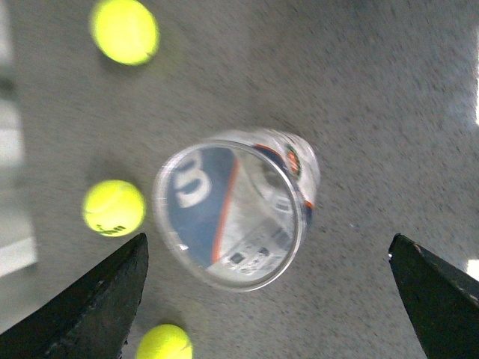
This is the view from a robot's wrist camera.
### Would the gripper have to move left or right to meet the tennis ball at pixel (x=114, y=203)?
Left

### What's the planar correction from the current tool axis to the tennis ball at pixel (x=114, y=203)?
Left: 152 millimeters and down: 122 millimeters

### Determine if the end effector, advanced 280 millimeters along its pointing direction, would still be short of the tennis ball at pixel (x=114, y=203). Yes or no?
No

